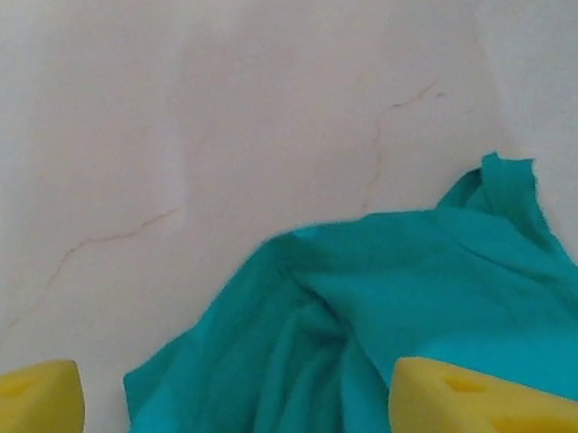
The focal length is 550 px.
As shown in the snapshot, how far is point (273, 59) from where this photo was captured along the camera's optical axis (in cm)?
41.5

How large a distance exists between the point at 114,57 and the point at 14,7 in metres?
0.089

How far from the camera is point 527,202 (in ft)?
1.176

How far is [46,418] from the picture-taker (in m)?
0.077

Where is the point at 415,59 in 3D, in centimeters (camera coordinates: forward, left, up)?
(45.1, -10.2, 12.8)

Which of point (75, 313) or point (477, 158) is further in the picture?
point (477, 158)

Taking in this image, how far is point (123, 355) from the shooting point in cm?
28.8

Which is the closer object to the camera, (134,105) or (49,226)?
(49,226)

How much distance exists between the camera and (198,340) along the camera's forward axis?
0.873 feet

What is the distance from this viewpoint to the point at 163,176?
1.131 feet

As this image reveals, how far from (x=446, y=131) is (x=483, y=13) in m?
0.155

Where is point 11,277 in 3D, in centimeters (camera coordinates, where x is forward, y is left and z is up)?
(29.1, 15.4, -3.4)

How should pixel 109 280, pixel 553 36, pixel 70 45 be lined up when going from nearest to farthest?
1. pixel 109 280
2. pixel 70 45
3. pixel 553 36

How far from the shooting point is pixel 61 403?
83mm

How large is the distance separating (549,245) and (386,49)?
19.7 centimetres

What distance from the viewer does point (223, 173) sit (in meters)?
0.356

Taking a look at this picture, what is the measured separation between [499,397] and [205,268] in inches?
10.05
